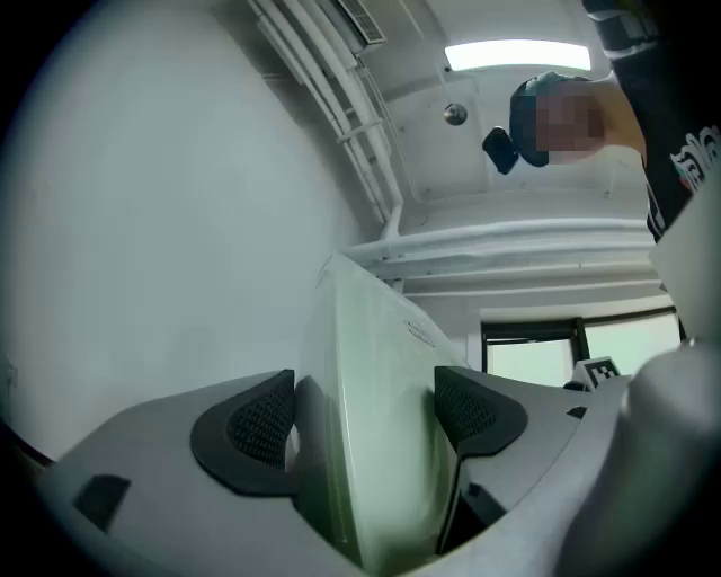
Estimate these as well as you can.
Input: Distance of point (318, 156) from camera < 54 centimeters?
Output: no
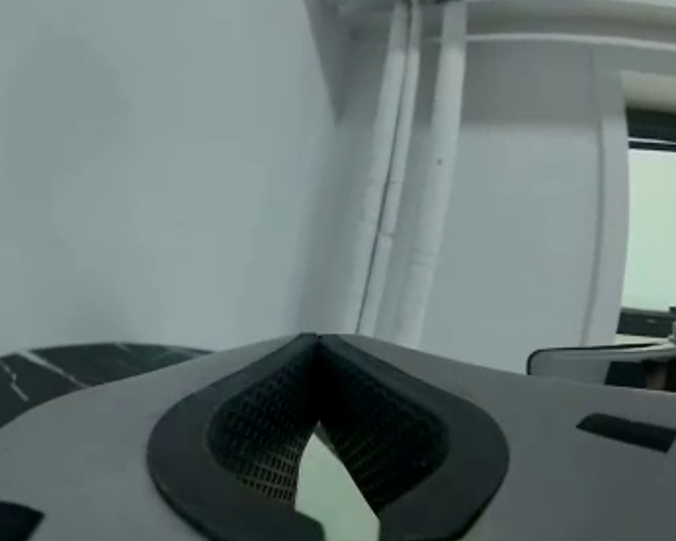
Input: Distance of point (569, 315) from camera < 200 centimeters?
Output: yes
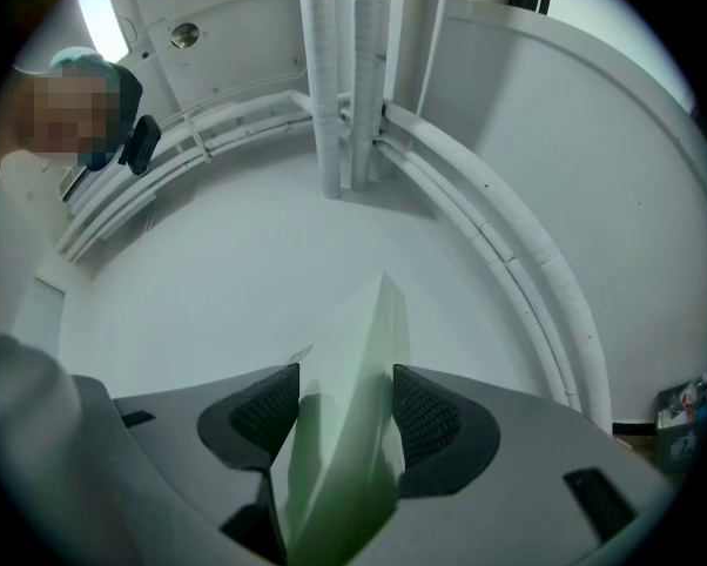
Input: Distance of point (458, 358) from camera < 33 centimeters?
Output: no
